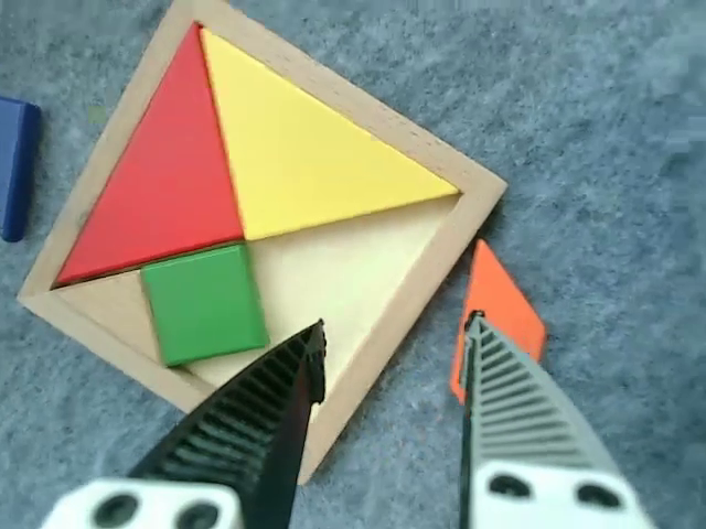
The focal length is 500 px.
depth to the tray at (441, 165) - 6.1 inches
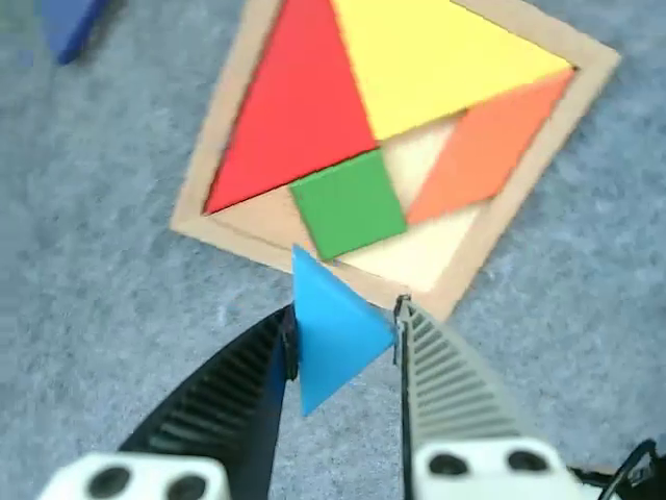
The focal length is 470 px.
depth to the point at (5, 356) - 9.0 inches
